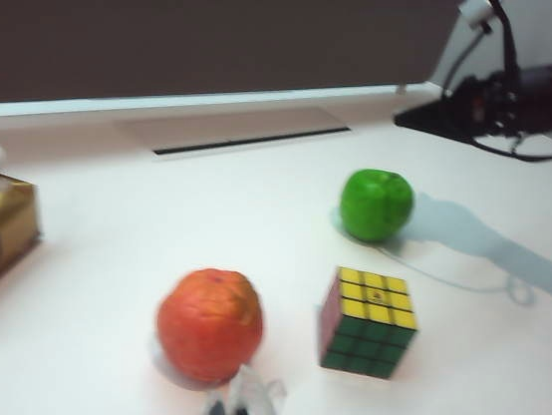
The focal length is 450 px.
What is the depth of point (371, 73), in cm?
93.9
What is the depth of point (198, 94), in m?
0.707
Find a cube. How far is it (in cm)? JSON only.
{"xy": [368, 319], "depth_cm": 32.2}
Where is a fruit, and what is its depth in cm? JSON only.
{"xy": [208, 323], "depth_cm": 28.0}
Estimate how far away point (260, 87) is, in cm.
77.7
